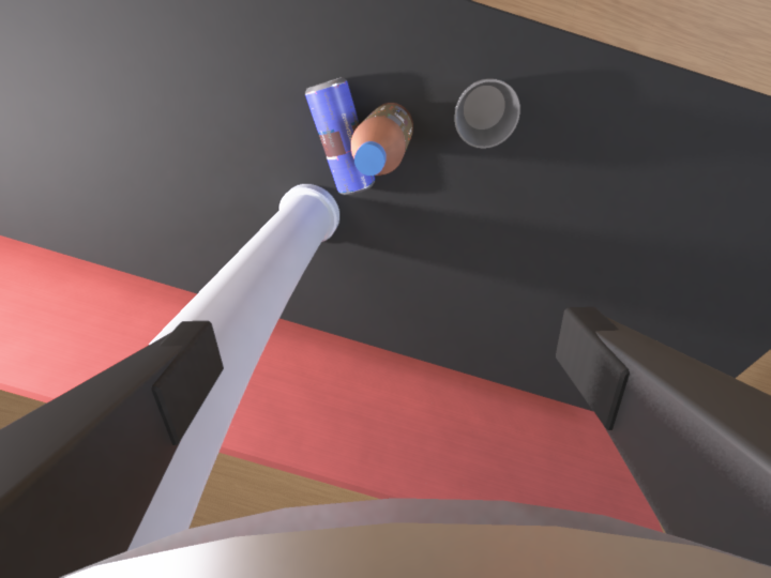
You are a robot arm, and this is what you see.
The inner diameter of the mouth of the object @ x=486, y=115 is 68 millimeters.
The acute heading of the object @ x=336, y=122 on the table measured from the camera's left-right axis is 75°.
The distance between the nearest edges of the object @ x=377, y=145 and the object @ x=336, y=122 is 6 millimeters.
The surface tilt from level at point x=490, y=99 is 0°.
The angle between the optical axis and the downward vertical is 35°.
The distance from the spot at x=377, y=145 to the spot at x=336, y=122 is 120 millimeters.
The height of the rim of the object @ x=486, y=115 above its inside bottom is 50 millimeters.
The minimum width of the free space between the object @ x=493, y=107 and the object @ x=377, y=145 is 54 millimeters.
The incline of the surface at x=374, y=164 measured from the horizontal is 0°.
